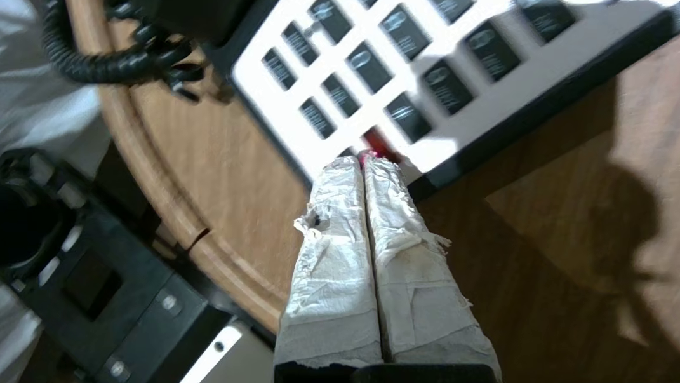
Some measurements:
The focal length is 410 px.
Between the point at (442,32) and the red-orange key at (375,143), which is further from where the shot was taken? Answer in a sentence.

Comparing the red-orange key at (375,143) with the point at (442,32), the object at greater depth is the red-orange key at (375,143).

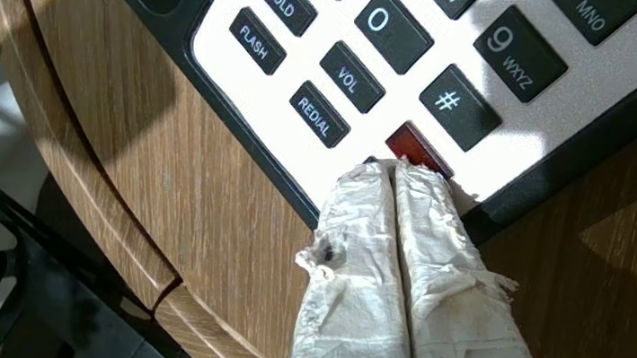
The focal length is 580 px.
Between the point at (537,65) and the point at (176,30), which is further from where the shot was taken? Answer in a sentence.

Comparing the point at (176,30) with the point at (537,65), the object at greater depth is the point at (176,30).

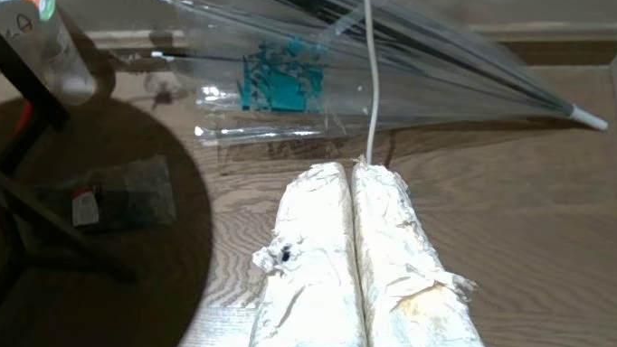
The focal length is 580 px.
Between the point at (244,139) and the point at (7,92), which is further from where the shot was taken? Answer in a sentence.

Comparing the point at (7,92) with the point at (244,139), the object at greater depth is the point at (7,92).

